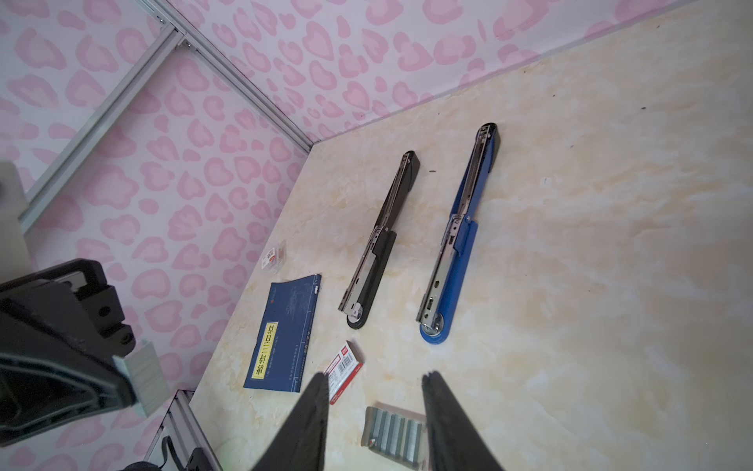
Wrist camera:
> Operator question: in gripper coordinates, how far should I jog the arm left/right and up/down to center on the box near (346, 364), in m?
0.035 meters left and 0.222 meters down.
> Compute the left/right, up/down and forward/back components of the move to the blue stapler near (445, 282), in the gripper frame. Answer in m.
0.088 meters right, 0.098 meters down and 0.194 meters forward.
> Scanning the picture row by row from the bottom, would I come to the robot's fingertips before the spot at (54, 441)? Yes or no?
No.
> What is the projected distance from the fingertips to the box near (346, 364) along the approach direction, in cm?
~18.9 centimeters.
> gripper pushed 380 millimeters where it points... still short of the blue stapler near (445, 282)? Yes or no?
No.
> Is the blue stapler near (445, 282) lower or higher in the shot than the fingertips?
Higher.
